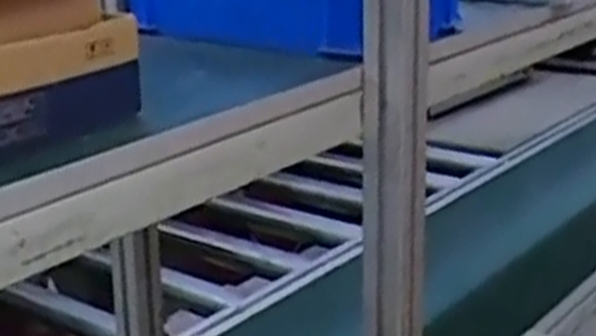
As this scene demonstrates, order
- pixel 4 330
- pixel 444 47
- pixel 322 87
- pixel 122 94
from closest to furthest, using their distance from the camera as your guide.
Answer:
pixel 122 94
pixel 322 87
pixel 444 47
pixel 4 330

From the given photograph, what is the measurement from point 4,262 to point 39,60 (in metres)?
0.128

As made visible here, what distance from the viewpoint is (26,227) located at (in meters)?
0.551

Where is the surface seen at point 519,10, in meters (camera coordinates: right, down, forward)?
(0.252, -0.179, 1.090)

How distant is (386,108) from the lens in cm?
78.5

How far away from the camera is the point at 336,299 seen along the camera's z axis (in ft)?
3.787

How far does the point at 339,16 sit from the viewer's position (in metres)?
0.807

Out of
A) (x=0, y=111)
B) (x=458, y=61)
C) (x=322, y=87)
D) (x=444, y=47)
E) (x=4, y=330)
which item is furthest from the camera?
(x=4, y=330)

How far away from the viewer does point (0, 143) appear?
568 mm

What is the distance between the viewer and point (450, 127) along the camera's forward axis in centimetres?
221.4

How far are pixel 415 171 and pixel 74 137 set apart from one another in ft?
1.019

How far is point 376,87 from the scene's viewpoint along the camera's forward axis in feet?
2.562

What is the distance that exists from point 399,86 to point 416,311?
20.9 centimetres

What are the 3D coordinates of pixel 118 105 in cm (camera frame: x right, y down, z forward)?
(-12.2, -4.2, 64.4)

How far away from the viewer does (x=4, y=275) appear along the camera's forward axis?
54.0cm

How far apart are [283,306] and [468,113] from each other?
1.153 meters

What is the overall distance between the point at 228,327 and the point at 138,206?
61.4 cm

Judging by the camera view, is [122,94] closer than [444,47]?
Yes

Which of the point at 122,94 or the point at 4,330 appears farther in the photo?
the point at 4,330

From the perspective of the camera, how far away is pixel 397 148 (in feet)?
2.608

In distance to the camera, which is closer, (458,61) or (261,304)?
(458,61)

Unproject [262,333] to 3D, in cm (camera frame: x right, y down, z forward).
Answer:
(-4.3, 20.1, 116.3)

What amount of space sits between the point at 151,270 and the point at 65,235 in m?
0.516
